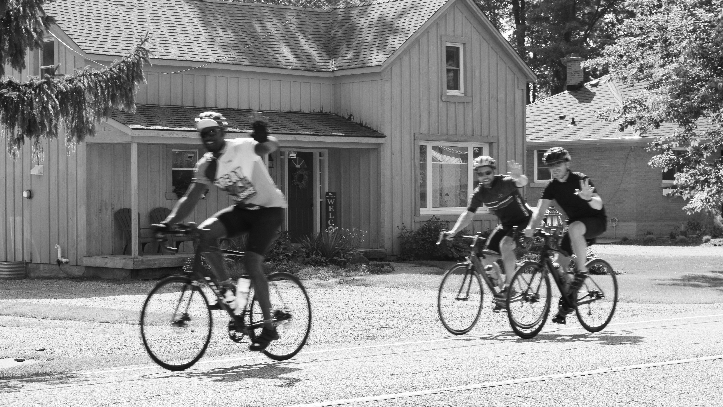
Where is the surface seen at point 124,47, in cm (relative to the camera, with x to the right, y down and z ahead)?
(-491, -323, 1945)

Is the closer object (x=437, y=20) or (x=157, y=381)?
(x=157, y=381)

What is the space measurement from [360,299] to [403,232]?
704 centimetres

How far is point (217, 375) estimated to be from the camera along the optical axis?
24.4ft

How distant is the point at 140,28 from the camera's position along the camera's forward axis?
67.4ft

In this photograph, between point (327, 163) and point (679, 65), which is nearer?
point (679, 65)

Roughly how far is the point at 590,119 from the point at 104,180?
19.7 metres

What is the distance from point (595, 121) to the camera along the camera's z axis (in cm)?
3278

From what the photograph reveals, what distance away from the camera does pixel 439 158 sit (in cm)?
2219

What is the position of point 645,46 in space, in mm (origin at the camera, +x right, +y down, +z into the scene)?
(5857, -3232, 19297)

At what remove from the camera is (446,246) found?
2088cm

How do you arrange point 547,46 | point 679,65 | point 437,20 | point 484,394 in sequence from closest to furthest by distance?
point 484,394 → point 679,65 → point 437,20 → point 547,46

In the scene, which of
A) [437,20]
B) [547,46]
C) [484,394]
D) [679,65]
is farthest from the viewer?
[547,46]

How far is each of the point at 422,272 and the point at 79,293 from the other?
6563 millimetres

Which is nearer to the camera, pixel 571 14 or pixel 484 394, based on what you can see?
pixel 484 394

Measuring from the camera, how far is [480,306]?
981 centimetres

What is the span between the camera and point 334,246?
758 inches

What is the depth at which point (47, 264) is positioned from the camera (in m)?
19.4

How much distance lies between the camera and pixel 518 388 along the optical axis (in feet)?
22.5

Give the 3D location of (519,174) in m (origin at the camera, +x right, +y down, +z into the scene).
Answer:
(1.69, -0.31, 10.03)

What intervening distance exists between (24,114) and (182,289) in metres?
4.93

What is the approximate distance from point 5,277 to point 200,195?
13.8 m

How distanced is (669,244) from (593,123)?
566 centimetres
